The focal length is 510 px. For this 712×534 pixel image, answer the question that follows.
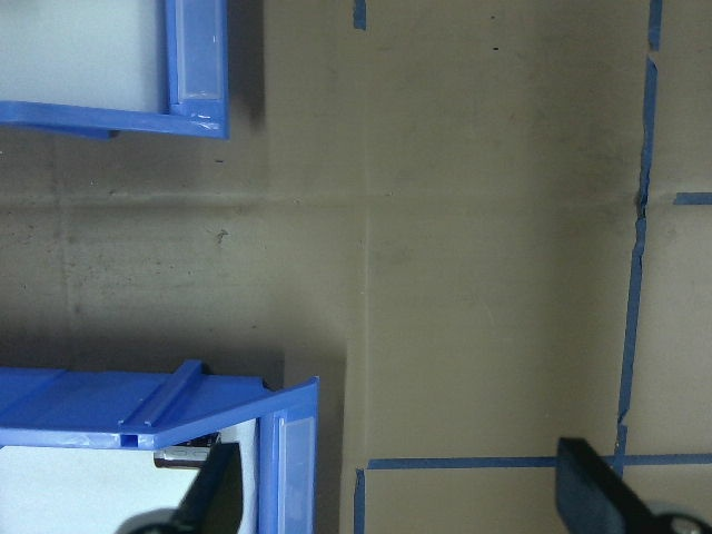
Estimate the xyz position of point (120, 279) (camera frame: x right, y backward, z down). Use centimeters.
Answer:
(-20.4, -43.8, 1.2)

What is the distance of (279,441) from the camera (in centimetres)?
39.1

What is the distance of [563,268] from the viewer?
1.460 ft

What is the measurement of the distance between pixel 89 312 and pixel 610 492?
0.436 m

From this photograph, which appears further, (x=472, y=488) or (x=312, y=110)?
(x=472, y=488)

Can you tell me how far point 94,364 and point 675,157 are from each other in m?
0.529

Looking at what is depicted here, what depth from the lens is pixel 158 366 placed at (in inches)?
17.77

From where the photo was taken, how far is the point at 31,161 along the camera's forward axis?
1.380ft

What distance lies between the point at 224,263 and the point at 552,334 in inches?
11.52

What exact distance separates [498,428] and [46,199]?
0.439m

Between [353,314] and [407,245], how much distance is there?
76 millimetres

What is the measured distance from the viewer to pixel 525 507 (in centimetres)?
48.1

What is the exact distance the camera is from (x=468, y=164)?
0.429m

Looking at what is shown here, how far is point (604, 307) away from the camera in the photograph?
0.451 m

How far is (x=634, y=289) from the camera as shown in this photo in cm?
44.9

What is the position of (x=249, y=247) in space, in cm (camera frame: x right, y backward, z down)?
(-9.4, -43.6, -1.6)

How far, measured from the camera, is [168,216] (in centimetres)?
43.1

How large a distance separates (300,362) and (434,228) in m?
0.165

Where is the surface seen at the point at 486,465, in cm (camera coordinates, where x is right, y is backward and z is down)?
(11.6, -47.3, 18.4)
